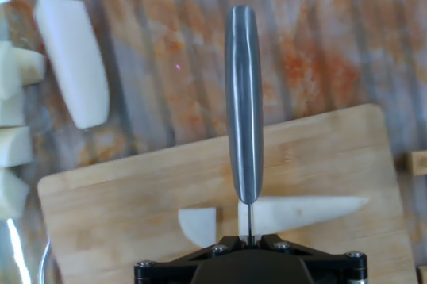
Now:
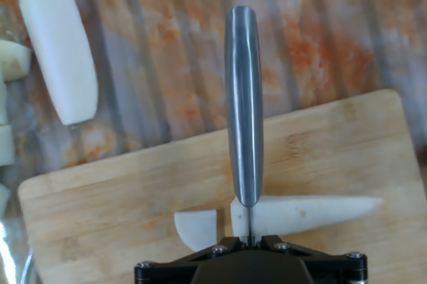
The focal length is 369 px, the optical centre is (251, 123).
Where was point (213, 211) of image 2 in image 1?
[213, 209]
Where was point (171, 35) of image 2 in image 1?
[176, 47]
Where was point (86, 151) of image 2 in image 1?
[98, 152]
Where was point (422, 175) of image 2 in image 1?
[399, 181]
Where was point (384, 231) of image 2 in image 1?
[363, 229]
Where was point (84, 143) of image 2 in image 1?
[96, 145]
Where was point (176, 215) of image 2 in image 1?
[180, 211]
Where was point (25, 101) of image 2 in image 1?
[41, 104]
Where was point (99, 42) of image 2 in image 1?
[109, 51]
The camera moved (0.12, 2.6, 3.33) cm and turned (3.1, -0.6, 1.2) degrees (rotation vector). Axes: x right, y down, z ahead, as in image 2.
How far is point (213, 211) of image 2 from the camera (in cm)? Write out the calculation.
Same point in image 1: (213, 209)
Lens distortion: small
Corrected for the turn = (213, 209) rotated by (-3.1, 0.6, -1.2) degrees = (218, 231)
Disparity in y = 231 − 211 = 20 px
Pixels from centre = 231 − 123 = 108 px
Depth = (focal length × move down − pixels from centre × move ahead) ÷ disparity = (369 × 2.6 − 108 × 3.33) ÷ 20 = (959.4 − 359.64) ÷ 20 = 599.76 ÷ 20 = 30.0 cm
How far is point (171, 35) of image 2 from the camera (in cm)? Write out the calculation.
Same point in image 1: (176, 47)
Lens distortion: small
Corrected for the turn = (176, 47) rotated by (-3.1, 0.6, -1.2) degrees = (179, 69)
Disparity in y = 69 − 35 = 34 px
Pixels from centre = 69 − 123 = -54 px
Depth = (focal length × move down − pixels from centre × move ahead) ÷ disparity = (369 × 2.6 − (-54) × 3.33) ÷ 34 = (959.4 − (-179.82)) ÷ 34 = 1139.22 ÷ 34 = 33.5 cm
